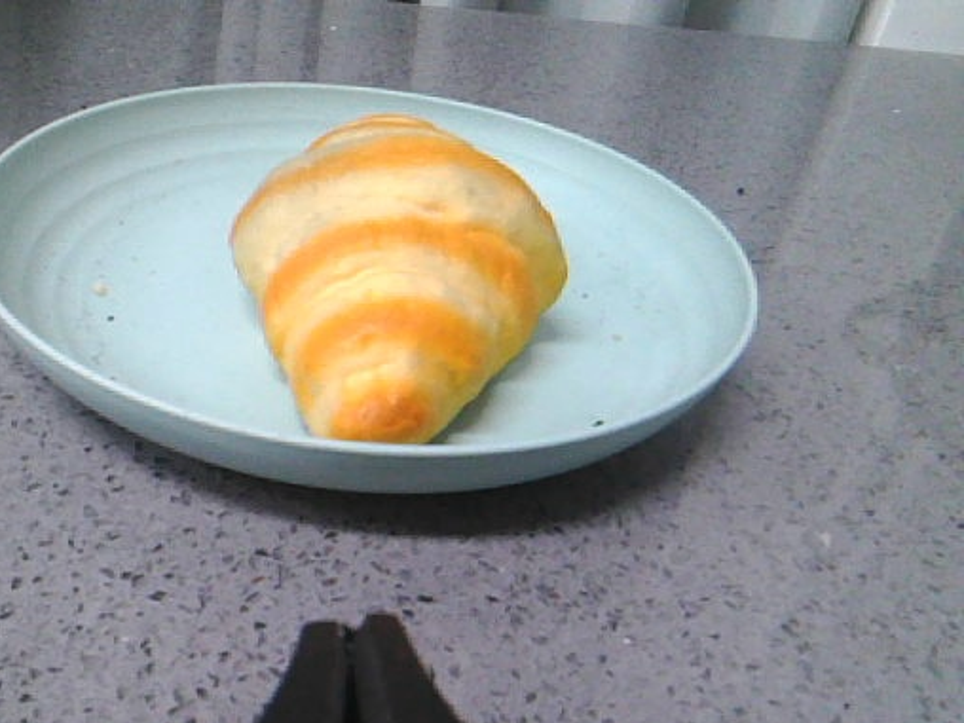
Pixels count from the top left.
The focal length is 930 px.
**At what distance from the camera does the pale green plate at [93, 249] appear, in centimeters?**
26.7

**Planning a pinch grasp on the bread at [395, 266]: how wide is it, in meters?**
0.075

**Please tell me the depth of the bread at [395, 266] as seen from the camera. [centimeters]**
20.5

